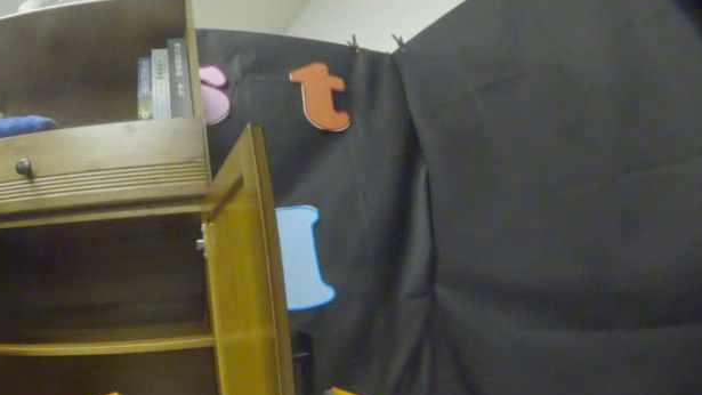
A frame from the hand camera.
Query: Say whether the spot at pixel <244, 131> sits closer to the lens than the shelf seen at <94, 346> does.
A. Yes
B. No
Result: A. Yes
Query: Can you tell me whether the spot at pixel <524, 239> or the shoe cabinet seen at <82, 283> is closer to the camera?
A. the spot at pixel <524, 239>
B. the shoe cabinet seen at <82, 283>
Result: B. the shoe cabinet seen at <82, 283>
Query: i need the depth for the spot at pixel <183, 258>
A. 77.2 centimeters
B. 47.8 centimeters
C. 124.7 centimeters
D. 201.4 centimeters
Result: A. 77.2 centimeters
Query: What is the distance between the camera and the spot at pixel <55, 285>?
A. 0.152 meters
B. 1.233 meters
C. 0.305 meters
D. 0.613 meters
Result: D. 0.613 meters
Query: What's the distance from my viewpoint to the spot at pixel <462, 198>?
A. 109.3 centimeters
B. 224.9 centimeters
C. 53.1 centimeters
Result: A. 109.3 centimeters
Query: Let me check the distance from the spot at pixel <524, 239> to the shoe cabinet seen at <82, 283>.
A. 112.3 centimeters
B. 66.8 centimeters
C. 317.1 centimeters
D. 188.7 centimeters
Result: A. 112.3 centimeters
